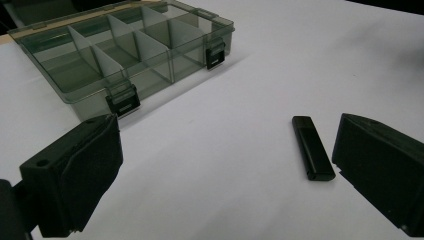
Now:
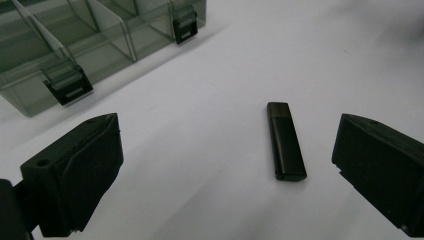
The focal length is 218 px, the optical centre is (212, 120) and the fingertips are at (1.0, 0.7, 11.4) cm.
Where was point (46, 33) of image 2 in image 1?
[105, 58]
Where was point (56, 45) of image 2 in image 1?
[117, 68]
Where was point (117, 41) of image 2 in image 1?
[159, 67]
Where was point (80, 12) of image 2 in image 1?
[124, 44]
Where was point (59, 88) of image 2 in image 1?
[116, 103]
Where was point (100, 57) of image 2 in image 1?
[144, 79]
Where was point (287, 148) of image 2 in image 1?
[314, 152]
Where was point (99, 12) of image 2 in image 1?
[145, 43]
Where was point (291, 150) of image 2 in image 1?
[318, 154]
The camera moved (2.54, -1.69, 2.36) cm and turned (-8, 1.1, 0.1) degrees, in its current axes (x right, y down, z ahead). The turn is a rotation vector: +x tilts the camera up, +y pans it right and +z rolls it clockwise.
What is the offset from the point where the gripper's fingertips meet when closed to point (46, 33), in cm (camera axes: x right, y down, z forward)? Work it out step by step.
Match in image 1: (105, 58)
Lens distortion: small
With the camera's turn undone = (105, 58) rotated by (8, -1.1, -0.1) degrees = (94, 23)
Parallax in x = 94 - 46 = 48 px
Pixels from centre = 94 - 212 = -118 px
Depth = (focal length * move right - pixels from centre * move ahead) / parallax = (218 * 2.54 - (-118) * 2.36) / 48 = (553.72 - (-278.48)) / 48 = 832.2 / 48 = 17.3 cm
Right of the camera ~ -13.3 cm
Down from the camera ~ -7.0 cm
From the fingertips = (right, down, depth) - fingertips = (-13.3, -7.0, 17.3) - (1.0, 0.7, 11.4) = (-14.3, -7.7, 5.9) cm
Between the fingers? no
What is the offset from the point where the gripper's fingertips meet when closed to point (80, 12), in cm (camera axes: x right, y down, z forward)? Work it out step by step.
Match in image 1: (124, 44)
Lens distortion: small
With the camera's turn undone = (124, 44) rotated by (8, -1.1, -0.1) degrees = (113, 7)
Parallax in x = 113 - 80 = 33 px
Pixels from centre = 113 - 212 = -99 px
Depth = (focal length * move right - pixels from centre * move ahead) / parallax = (218 * 2.54 - (-99) * 2.36) / 33 = (553.72 - (-233.64)) / 33 = 787.36 / 33 = 23.9 cm
Right of the camera ~ -14.6 cm
Down from the camera ~ -12.0 cm
From the fingertips = (right, down, depth) - fingertips = (-14.6, -12.0, 23.9) - (1.0, 0.7, 11.4) = (-15.6, -12.7, 12.5) cm
Between the fingers? no
